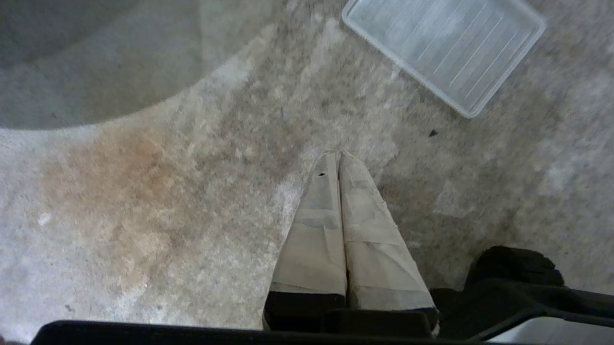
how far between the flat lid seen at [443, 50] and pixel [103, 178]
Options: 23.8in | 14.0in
23.8in
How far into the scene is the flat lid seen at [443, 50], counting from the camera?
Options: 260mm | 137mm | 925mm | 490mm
490mm
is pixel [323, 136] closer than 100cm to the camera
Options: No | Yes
Yes
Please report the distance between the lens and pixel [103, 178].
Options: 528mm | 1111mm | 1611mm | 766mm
528mm
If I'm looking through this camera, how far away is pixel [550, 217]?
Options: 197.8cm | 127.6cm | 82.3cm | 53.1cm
53.1cm
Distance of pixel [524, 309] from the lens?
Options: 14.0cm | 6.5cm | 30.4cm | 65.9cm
30.4cm
